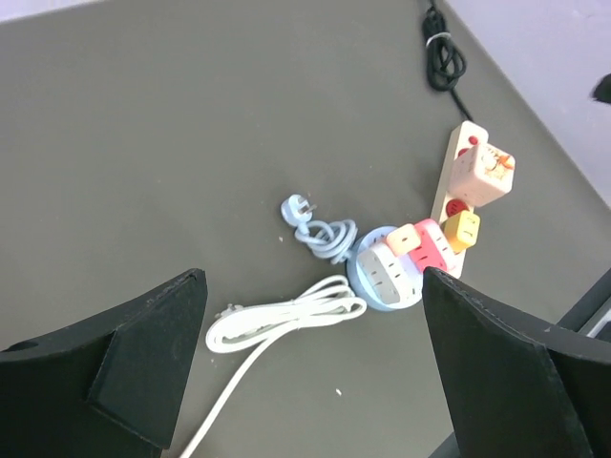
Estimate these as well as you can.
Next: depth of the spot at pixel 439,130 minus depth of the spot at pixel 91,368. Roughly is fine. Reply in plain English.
The range offset of the spot at pixel 439,130 beyond the spot at pixel 91,368 is 50 cm.
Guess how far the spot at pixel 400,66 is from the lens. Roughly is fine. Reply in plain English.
The camera's distance to the spot at pixel 400,66 comes out to 60 cm.
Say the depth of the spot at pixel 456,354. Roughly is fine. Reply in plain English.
The scene depth at the spot at pixel 456,354 is 11 cm.
